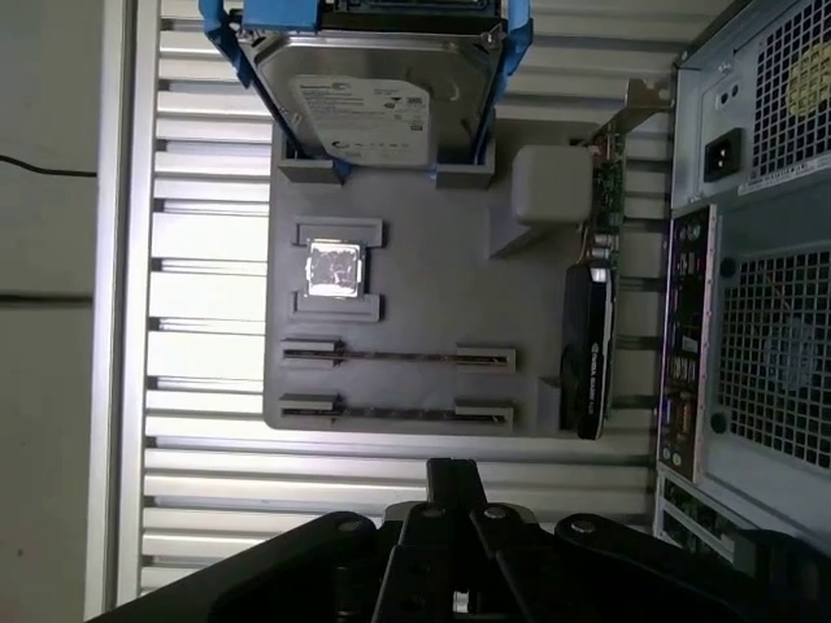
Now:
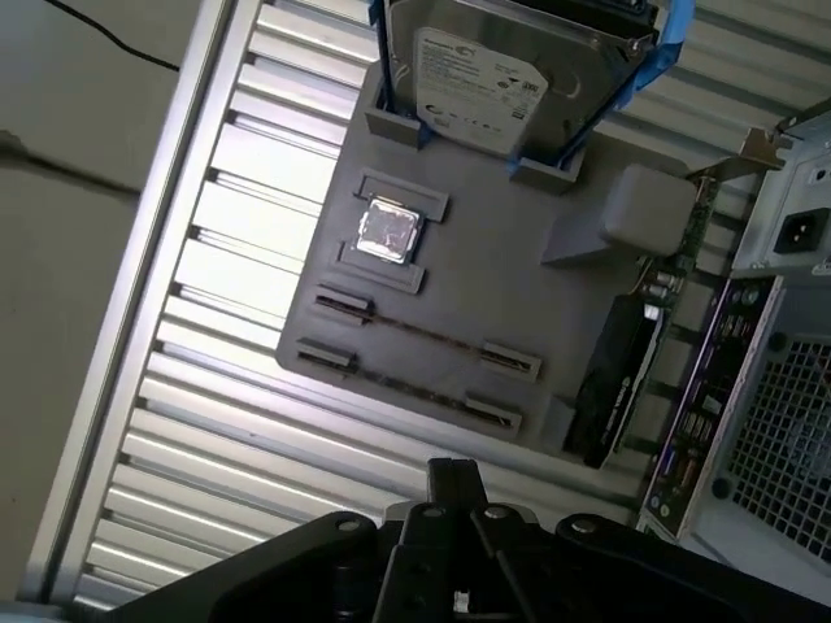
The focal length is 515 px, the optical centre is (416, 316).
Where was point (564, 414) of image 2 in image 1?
[552, 395]
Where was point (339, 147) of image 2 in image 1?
[267, 203]
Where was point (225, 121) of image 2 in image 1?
[154, 210]
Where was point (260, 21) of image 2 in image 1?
[160, 108]
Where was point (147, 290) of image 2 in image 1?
[125, 389]
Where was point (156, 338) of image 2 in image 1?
[146, 434]
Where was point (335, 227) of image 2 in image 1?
[284, 280]
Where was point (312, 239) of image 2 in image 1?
[266, 298]
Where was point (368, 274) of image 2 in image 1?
[327, 316]
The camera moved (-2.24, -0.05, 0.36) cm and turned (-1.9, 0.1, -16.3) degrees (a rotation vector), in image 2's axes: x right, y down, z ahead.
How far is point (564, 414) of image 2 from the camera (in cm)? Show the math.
Same point in image 1: (552, 395)
Lens distortion: small
With the camera's turn undone = (552, 395) rotated by (1.9, -0.1, 16.3) degrees = (525, 412)
Shift in x = 525 - 564 = -39 px
Pixels from centre = 525 - 416 = 109 px
Depth = (focal length * move right - pixels from centre * move ahead) / shift = (515 * (-2.24) - 109 * 0.36) / (-39) = (-1153.6 - 39.24) / (-39) = -1192.84 / (-39) = 30.6 cm
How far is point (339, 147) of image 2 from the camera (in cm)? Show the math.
Same point in image 1: (267, 203)
Lens distortion: small
With the camera's turn undone = (267, 203) rotated by (1.9, -0.1, 16.3) degrees = (305, 147)
Shift in x = 305 - 339 = -34 px
Pixels from centre = 305 - 416 = -111 px
Depth = (focal length * move right - pixels from centre * move ahead) / shift = (515 * (-2.24) - (-111) * 0.36) / (-34) = (-1153.6 - (-39.96)) / (-34) = -1113.64 / (-34) = 32.8 cm
